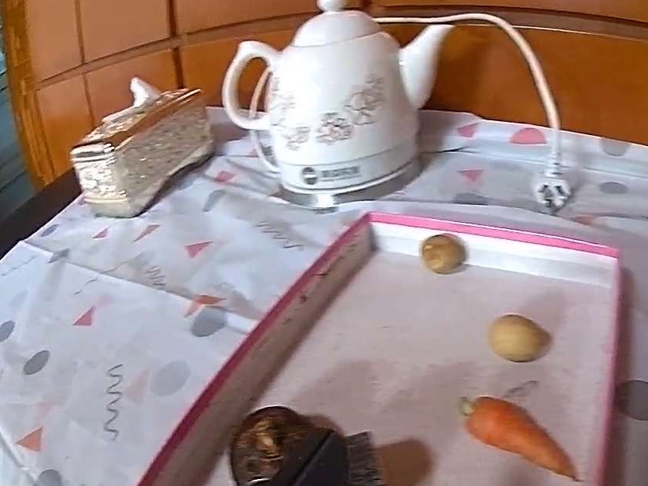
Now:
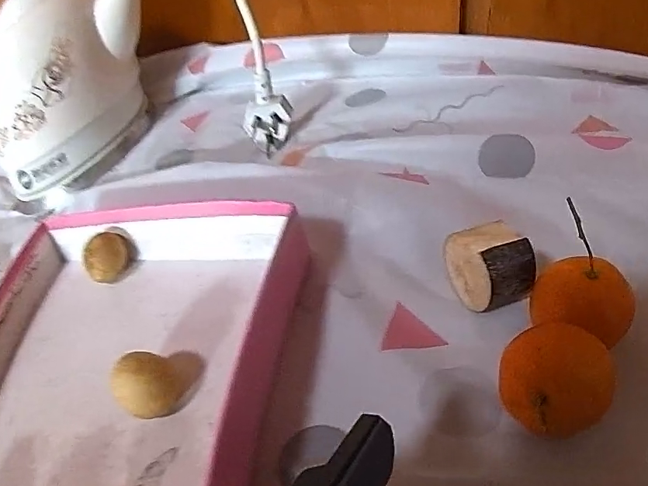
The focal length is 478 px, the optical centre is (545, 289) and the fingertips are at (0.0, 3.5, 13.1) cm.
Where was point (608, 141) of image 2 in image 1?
out of view
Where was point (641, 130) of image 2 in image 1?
out of view
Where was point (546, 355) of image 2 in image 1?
out of view
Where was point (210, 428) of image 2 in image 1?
[566, 373]
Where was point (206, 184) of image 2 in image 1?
[526, 224]
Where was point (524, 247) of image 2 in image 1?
out of view
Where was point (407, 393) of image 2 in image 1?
out of view
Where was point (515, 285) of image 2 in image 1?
out of view
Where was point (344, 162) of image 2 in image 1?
[620, 231]
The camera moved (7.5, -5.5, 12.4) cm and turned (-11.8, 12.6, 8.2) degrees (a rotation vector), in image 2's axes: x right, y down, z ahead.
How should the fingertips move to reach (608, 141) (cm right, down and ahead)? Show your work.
In image 1: out of view, so can't triangulate
Depth by eye ≈ 25.9 cm
Right of the camera ≈ 3.6 cm
Down from the camera ≈ -8.3 cm
From the fingertips = (right, down, depth) − fingertips = (3.6, -8.3, 25.9) − (0.0, 3.5, 13.1) = (3.6, -11.8, 12.8) cm
Between the fingers? no
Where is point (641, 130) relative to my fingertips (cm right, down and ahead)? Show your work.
In image 1: out of view, so can't triangulate
Depth by eye ≈ 31.4 cm
Right of the camera ≈ 6.7 cm
Down from the camera ≈ -11.1 cm
From the fingertips = (right, down, depth) − fingertips = (6.7, -11.1, 31.4) − (0.0, 3.5, 13.1) = (6.7, -14.6, 18.3) cm
Between the fingers? no
